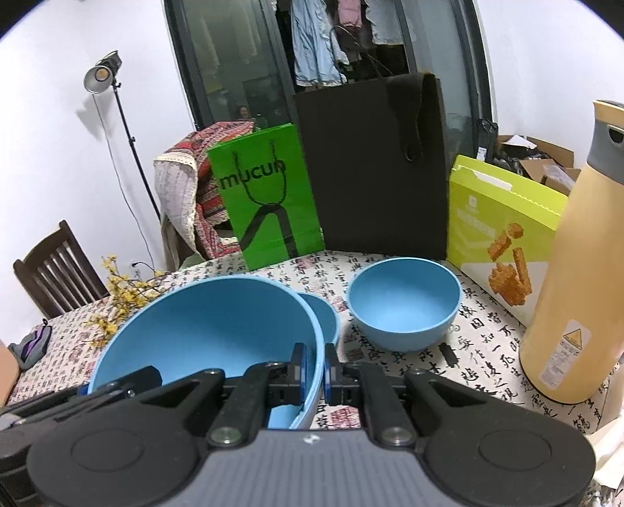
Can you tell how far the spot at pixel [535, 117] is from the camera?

The depth is 174.4 centimeters.

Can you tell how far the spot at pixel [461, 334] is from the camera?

The depth is 36.8 centimeters.

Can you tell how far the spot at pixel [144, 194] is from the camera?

The depth is 159.0 centimeters.

